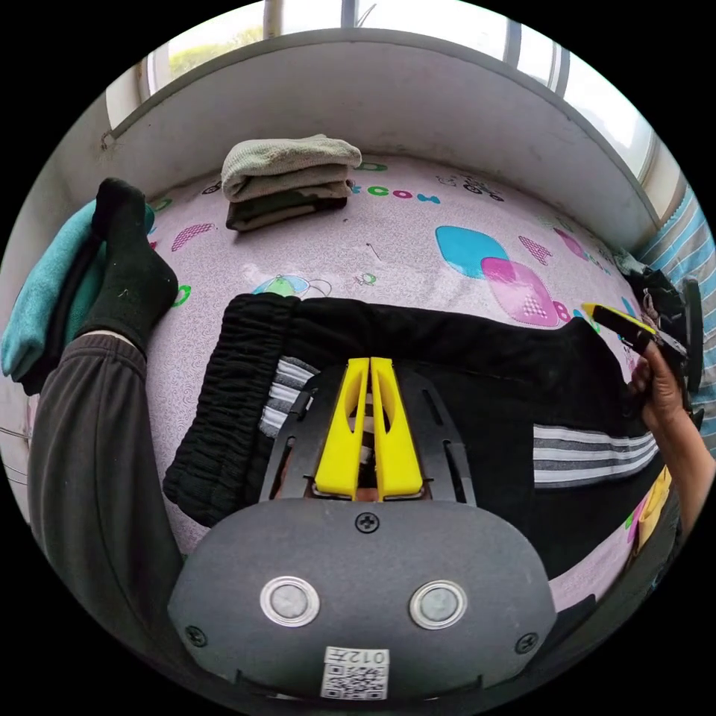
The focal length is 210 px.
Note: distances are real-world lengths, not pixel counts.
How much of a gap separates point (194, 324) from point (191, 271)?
0.492 ft

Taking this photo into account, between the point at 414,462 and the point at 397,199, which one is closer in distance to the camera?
the point at 414,462

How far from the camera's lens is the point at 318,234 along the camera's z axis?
338 millimetres

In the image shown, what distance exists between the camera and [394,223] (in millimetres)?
363

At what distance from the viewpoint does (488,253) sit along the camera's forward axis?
1.143 ft

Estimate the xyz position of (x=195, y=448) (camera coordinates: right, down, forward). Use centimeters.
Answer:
(-13.6, 6.8, 12.9)

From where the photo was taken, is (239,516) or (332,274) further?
(332,274)

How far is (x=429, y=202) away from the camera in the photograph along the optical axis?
1.366 ft

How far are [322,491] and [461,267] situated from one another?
15.06 inches

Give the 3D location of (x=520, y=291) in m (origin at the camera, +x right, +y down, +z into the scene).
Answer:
(0.293, -0.134, 0.313)

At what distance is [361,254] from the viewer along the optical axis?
0.317 meters

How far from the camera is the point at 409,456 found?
7.1cm

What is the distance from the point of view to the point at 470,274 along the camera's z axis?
31.6 centimetres

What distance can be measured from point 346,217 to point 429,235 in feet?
0.558

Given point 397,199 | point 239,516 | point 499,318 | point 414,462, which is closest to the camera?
point 239,516

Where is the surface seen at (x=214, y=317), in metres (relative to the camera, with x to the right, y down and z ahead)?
(-0.221, -0.069, 0.263)

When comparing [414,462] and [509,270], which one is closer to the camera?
[414,462]

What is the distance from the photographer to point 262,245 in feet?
1.071

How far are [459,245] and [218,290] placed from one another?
44.4 centimetres

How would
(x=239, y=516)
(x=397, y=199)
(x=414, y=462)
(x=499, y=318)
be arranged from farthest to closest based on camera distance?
(x=397, y=199)
(x=499, y=318)
(x=414, y=462)
(x=239, y=516)

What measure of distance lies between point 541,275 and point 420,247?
301 millimetres

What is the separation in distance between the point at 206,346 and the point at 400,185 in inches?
23.71

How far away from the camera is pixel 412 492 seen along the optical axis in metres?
0.061
